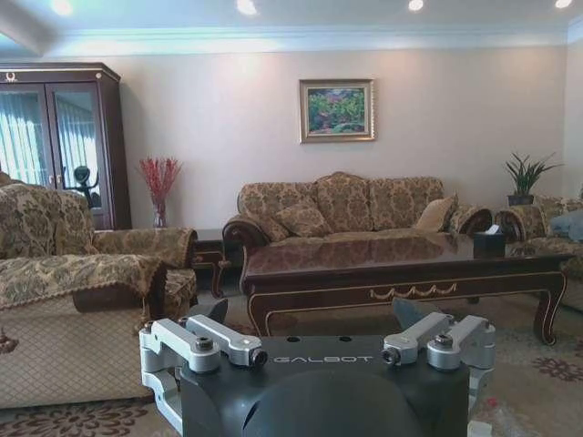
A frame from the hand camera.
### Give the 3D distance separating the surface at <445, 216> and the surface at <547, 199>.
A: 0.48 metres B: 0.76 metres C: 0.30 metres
B

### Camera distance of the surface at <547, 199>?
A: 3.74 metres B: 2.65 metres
B

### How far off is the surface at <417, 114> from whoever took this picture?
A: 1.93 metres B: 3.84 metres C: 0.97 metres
B

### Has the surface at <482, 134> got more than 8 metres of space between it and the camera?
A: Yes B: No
B

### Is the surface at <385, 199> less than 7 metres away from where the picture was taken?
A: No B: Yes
B

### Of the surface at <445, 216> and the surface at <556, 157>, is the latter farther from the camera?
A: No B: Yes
B

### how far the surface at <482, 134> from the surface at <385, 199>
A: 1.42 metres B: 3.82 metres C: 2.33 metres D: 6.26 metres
A

